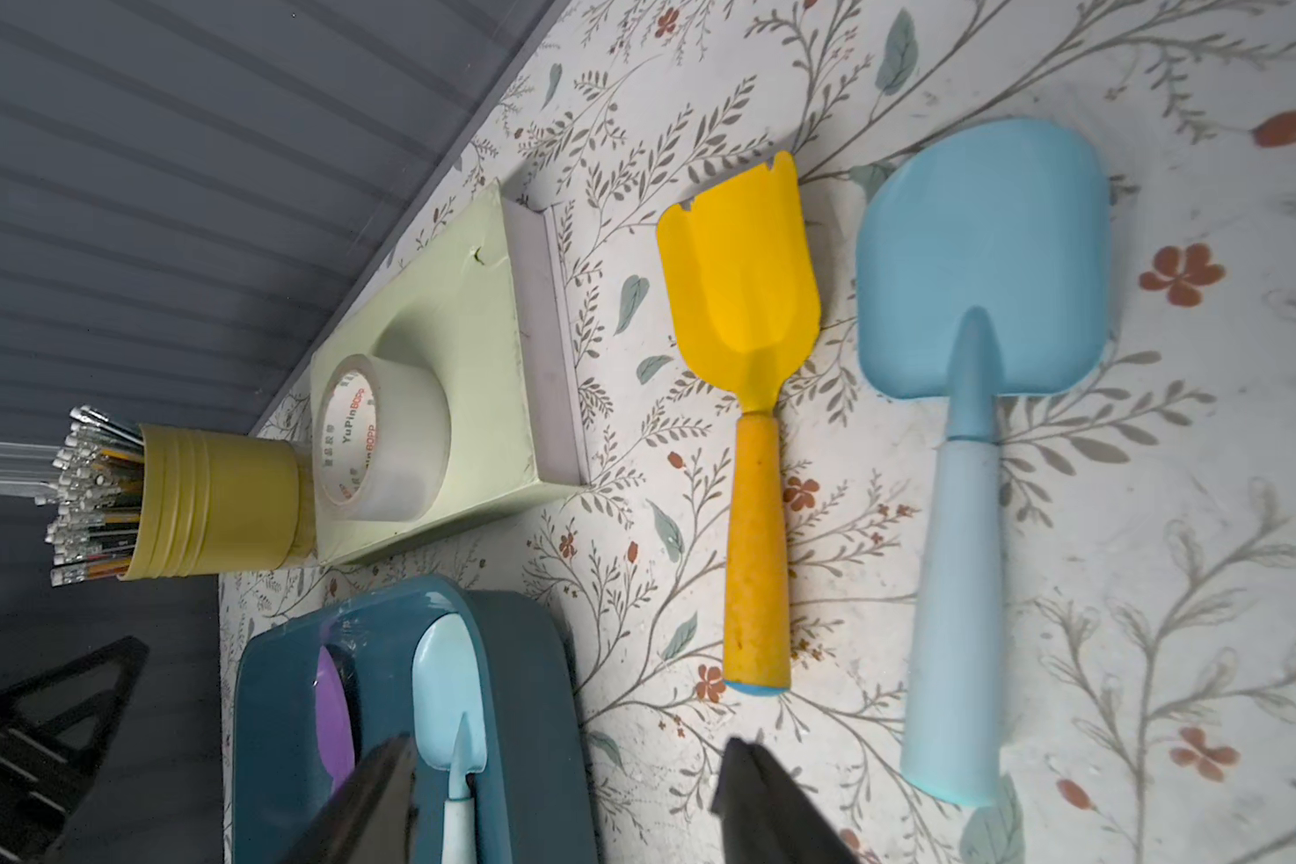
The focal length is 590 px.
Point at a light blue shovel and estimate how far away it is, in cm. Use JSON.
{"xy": [983, 242], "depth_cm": 20.0}
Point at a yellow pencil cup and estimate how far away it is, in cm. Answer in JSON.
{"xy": [222, 483], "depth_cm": 45.7}
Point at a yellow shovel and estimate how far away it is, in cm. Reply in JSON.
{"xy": [731, 242], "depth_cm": 26.5}
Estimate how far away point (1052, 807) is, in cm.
18.1
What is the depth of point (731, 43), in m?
0.294
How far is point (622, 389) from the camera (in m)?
0.321
